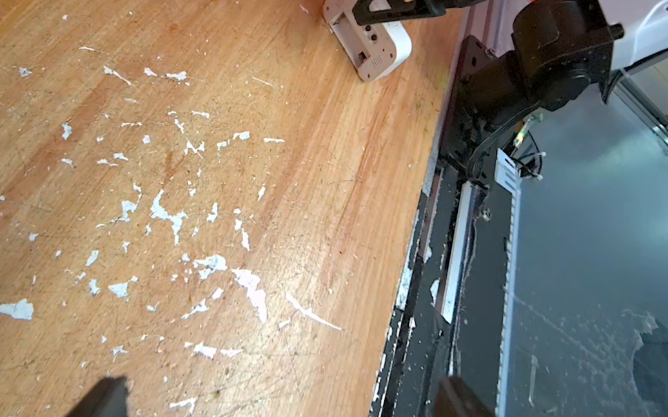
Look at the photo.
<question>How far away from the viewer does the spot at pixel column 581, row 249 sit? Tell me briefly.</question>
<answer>I'd estimate 562 millimetres.</answer>
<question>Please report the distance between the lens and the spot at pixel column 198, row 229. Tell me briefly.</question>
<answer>The depth is 287 millimetres.</answer>
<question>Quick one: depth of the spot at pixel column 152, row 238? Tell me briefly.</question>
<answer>About 267 millimetres.</answer>
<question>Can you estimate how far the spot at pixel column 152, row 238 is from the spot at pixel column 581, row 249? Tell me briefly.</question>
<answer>Roughly 497 millimetres in a straight line.</answer>
